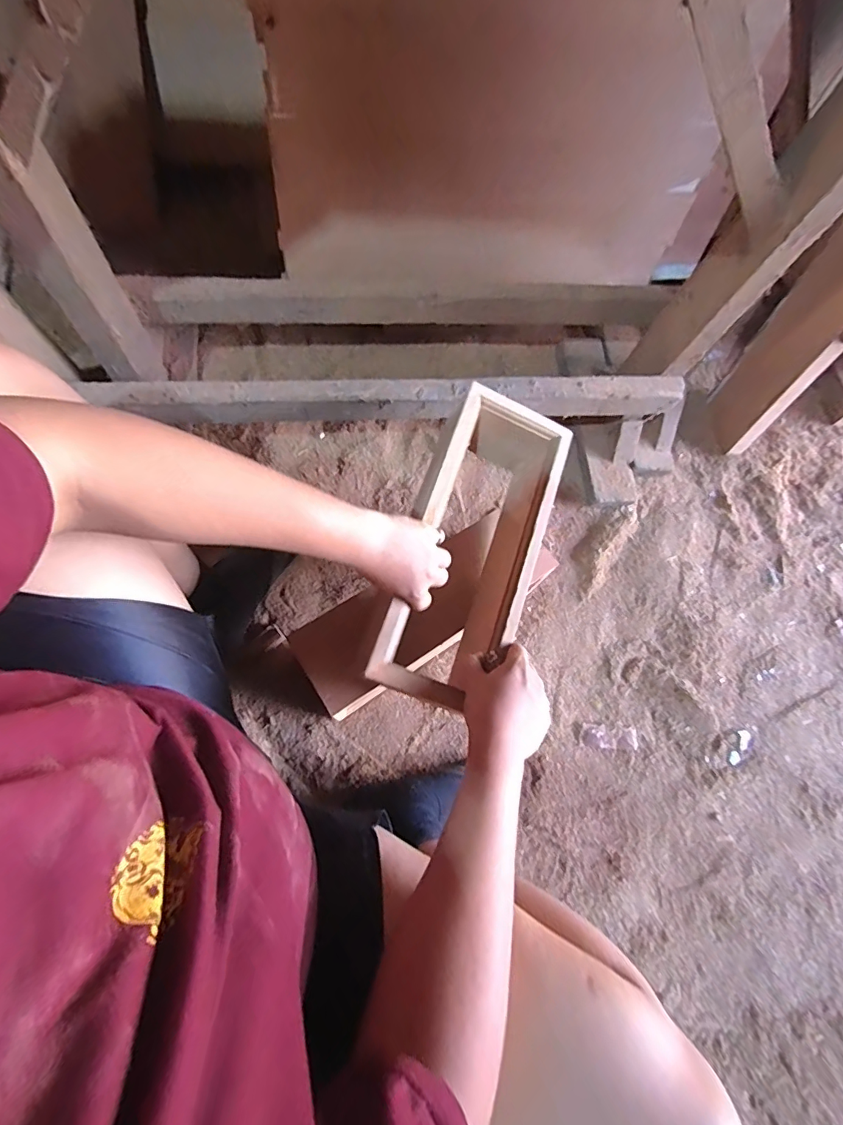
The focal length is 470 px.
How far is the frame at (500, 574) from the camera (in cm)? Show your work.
Edges: (521, 404), (420, 700)
Real size ≈ 39.8 cm
Apparent size = sqrt((521 - 420)^2 + (700 - 404)^2) = 313 px
Depth = focal length * real size / apparent size = 470 * 39.8 / 313 = 59.8 cm
